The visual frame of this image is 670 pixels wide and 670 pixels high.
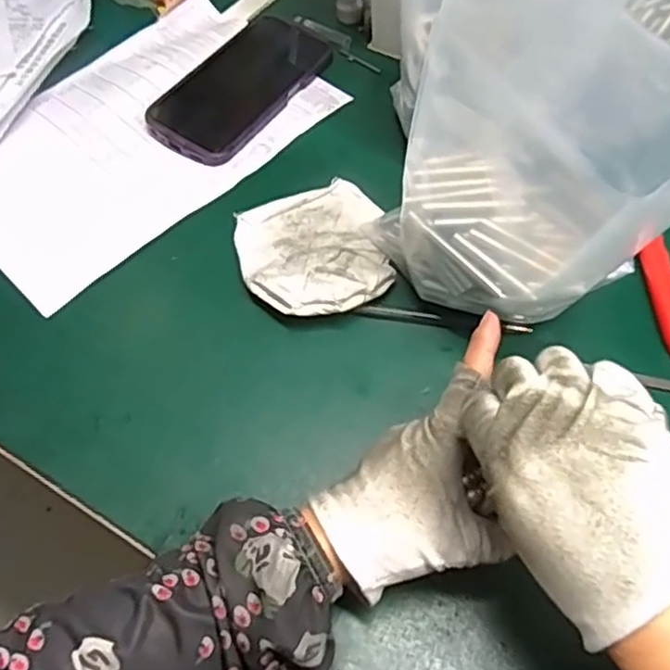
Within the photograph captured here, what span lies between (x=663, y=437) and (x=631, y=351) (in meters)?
0.173

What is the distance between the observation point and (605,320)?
43.0cm

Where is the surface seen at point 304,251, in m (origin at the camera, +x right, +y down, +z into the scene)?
(-0.021, -0.057, 0.452)

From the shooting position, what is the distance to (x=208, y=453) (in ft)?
1.309

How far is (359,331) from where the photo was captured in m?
0.428

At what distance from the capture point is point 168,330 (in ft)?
1.453

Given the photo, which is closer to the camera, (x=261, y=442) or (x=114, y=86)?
(x=261, y=442)

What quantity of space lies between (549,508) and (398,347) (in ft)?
0.609

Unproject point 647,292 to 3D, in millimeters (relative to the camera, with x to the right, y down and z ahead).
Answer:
(206, -28, 427)

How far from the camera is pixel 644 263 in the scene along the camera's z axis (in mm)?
435

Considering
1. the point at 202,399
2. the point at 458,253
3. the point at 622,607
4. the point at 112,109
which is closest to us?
the point at 622,607

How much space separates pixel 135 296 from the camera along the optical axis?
45.8cm

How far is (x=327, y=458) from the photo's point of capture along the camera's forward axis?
0.395 metres

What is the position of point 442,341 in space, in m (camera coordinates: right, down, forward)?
(0.068, 0.004, 0.419)

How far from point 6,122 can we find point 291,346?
31.6 centimetres

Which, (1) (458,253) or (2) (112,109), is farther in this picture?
(2) (112,109)

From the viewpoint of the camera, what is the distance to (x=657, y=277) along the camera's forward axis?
16.81 inches

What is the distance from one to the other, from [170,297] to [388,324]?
148 millimetres

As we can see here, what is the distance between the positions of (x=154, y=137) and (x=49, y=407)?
0.228m

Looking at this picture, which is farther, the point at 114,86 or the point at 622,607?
the point at 114,86

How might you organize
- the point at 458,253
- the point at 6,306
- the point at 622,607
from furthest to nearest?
1. the point at 6,306
2. the point at 458,253
3. the point at 622,607

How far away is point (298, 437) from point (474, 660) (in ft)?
0.494

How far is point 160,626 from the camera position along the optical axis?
28.9 cm
